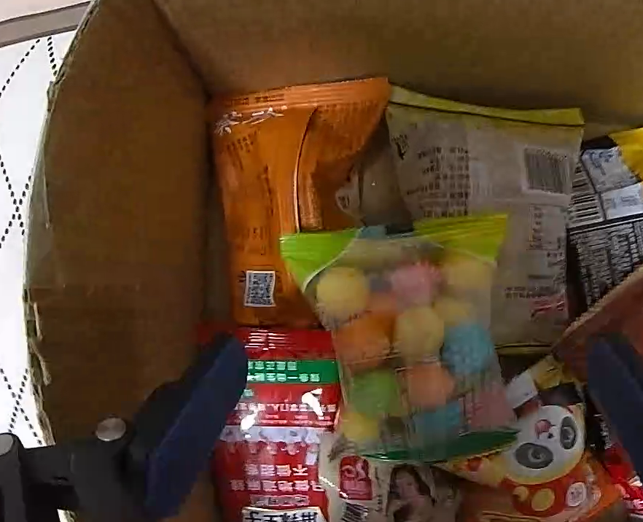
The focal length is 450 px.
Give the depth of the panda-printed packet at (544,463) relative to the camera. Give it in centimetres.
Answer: 13.8 centimetres
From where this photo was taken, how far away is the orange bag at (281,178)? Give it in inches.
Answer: 6.0 inches
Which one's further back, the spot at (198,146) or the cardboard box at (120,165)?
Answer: the spot at (198,146)
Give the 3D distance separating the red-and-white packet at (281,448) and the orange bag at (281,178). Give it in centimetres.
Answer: 10.2 centimetres
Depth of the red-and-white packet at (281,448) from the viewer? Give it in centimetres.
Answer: 16.5 centimetres
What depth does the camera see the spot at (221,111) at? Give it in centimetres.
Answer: 17.2 centimetres
